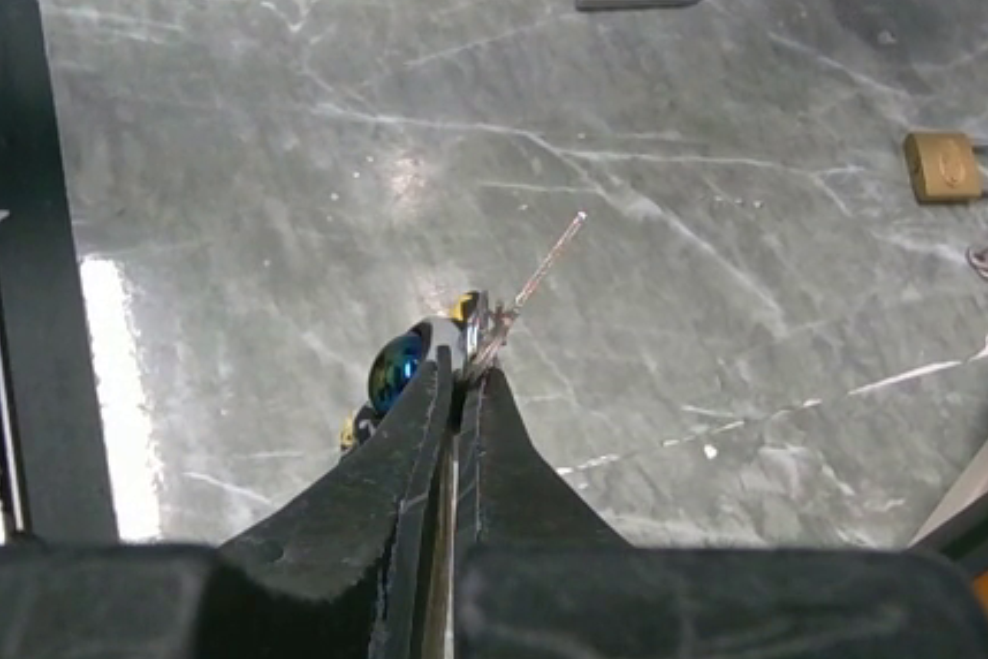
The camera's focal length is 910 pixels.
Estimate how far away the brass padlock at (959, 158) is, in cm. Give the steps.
True size: about 3.6 cm
Edge pixels: (958, 134), (962, 201)
Apparent size = sqrt((962 - 958)^2 + (201 - 134)^2) = 67 px
Depth = focal length * true size / apparent size = 910 * 3.6 / 67 = 48.9 cm
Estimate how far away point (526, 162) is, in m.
0.45
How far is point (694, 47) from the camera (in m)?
0.48
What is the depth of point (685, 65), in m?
0.47
